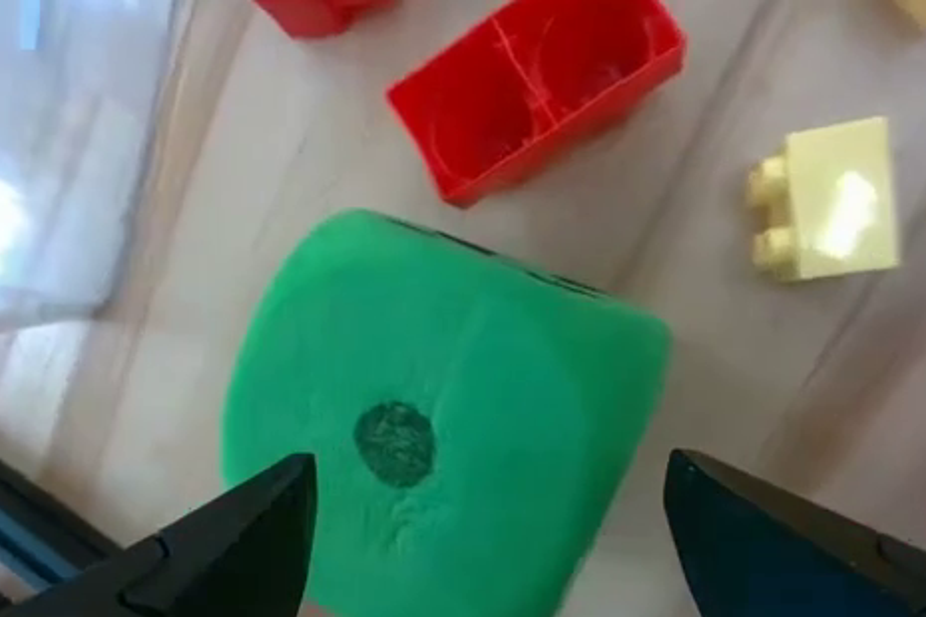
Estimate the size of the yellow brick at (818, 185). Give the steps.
True size ~ 3.1 cm
Opposite edges: (811, 131), (831, 275)
Size in the image = sqrt((831 - 811)**2 + (275 - 131)**2) = 145 px
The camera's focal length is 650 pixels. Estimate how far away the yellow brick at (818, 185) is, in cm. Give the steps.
Depth = focal length * true size / size in the image = 650 * 3.1 / 145 = 13.9 cm
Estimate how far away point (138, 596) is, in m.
0.060
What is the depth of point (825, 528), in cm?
7.6
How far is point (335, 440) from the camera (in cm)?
12.5
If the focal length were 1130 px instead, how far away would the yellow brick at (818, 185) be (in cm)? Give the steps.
Depth = focal length * true size / size in the image = 1130 * 3.1 / 145 = 24.2 cm
